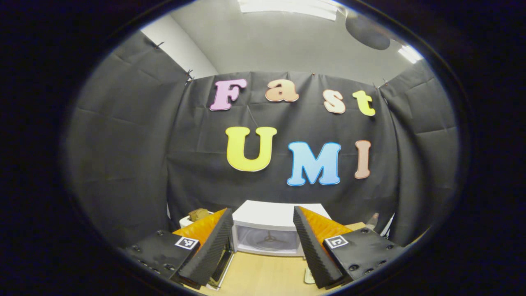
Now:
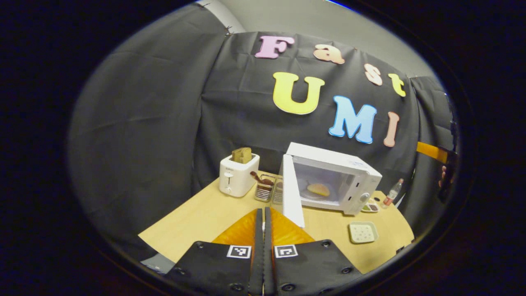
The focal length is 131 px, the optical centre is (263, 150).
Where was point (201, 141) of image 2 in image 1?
[173, 197]
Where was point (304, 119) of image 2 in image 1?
[261, 173]
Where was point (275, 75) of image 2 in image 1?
[227, 131]
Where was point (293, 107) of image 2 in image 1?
[247, 164]
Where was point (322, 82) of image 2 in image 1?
[274, 131]
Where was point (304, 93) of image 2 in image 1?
[256, 147]
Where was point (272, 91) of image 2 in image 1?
[226, 150]
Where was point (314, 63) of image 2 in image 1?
[267, 107]
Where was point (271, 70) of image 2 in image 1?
[224, 125]
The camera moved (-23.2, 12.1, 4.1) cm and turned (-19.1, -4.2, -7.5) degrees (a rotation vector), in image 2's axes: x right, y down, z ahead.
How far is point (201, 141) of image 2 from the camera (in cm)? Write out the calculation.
Same point in image 1: (173, 197)
Lens distortion: too large to triangulate
Depth by eye ≈ 90.3 cm
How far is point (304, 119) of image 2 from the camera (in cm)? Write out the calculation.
Same point in image 1: (261, 173)
Lens distortion: too large to triangulate
Depth by eye ≈ 80.2 cm
